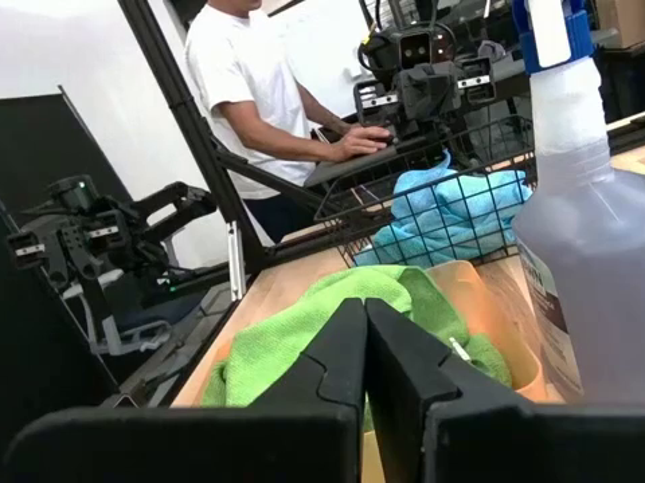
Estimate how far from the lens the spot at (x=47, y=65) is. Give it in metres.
Close to 2.509 metres.
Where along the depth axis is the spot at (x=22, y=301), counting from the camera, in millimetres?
About 2102 millimetres from the camera.
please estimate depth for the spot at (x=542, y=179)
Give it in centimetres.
That's 27.0 centimetres.
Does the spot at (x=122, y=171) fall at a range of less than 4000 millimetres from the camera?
Yes.
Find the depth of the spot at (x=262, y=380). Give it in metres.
The camera is 0.289 metres from the spot at (x=262, y=380).
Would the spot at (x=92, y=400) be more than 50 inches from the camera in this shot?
Yes.
